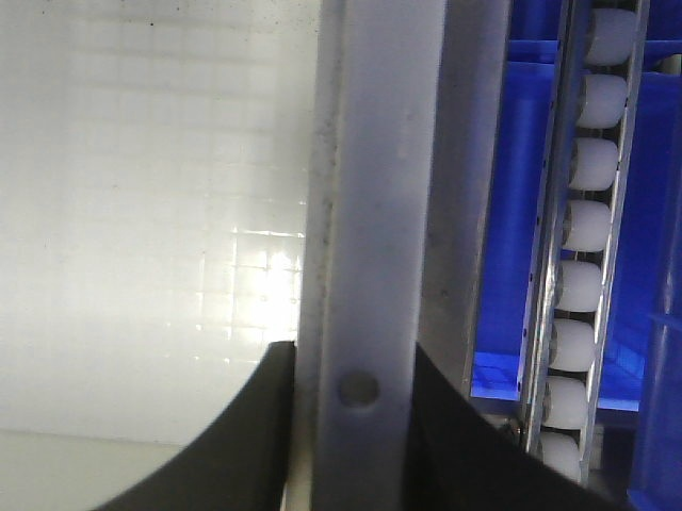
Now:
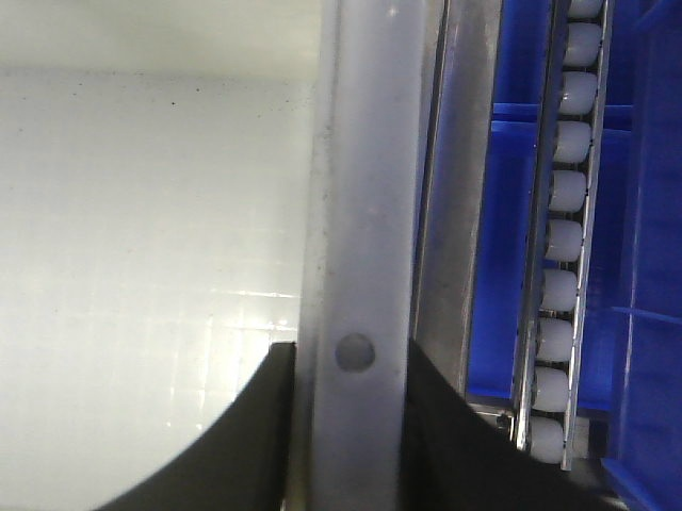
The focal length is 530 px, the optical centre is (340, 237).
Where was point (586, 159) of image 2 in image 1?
[618, 124]
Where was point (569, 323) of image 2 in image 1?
[590, 326]
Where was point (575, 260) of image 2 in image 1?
[600, 251]
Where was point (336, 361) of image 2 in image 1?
moved
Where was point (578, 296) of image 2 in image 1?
[601, 295]
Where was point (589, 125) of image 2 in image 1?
[624, 79]
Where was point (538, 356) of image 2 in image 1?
[552, 365]
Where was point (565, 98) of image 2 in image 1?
[594, 44]
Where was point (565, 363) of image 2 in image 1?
[583, 373]
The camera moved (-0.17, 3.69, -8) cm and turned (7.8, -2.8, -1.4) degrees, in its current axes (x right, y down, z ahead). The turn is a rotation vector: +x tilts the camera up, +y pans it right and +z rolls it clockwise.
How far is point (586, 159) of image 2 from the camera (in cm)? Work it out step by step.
In image 1: (618, 124)
Lens distortion: small
Without the rotation = (618, 124) rotated by (-7.8, 2.8, 1.4) degrees = (648, 203)
Disparity in x = 648 - 586 = 62 px
Pixels from centre = 648 - 340 = 308 px
Depth = (focal length · move right - pixels from centre · move ahead) / disparity = (530 · (-0.17) - 308 · (-8)) / 62 = (-90.1 - (-2464)) / 62 = 2373.9 / 62 = 38.3 cm
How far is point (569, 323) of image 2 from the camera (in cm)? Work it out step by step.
In image 1: (590, 326)
Lens distortion: small
Without the rotation = (590, 326) rotated by (-7.8, 2.8, 1.4) degrees = (629, 413)
Disparity in y = 413 - 323 = 90 px
Pixels from centre = 413 - 237 = 176 px
Depth = (focal length · move down - pixels from centre · move ahead) / disparity = (530 · 3.69 - 176 · (-8)) / 90 = (1955.7 - (-1408)) / 90 = 3363.7 / 90 = 37.4 cm
